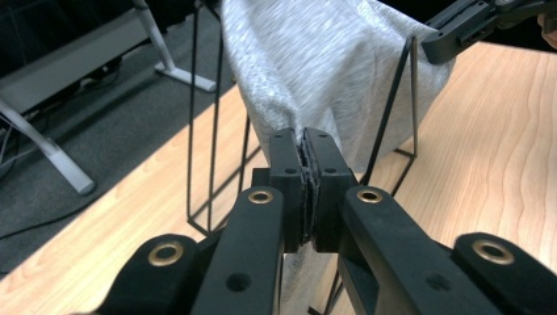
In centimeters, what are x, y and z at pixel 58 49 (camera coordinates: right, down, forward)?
(-97.5, -48.2, 125.2)

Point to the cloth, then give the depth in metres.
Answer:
[329, 59], 0.162 metres

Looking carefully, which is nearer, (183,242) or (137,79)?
(183,242)

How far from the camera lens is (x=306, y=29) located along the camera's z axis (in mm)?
163

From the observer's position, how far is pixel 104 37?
1360 millimetres

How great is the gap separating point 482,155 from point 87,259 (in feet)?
1.38

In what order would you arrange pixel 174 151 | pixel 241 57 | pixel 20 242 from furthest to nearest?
pixel 20 242 > pixel 174 151 > pixel 241 57

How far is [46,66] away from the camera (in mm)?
1216

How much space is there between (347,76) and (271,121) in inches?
2.85

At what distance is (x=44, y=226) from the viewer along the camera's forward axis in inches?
43.66

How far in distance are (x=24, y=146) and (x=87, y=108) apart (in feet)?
1.14

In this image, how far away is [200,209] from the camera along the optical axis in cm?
30.3

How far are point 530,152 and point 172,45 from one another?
2.05m

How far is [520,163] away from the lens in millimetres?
288

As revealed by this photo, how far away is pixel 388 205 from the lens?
0.07 metres

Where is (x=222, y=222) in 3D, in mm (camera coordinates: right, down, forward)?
(-57, 66, 289)

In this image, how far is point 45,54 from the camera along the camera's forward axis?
4.199 feet

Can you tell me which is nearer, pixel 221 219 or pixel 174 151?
pixel 221 219
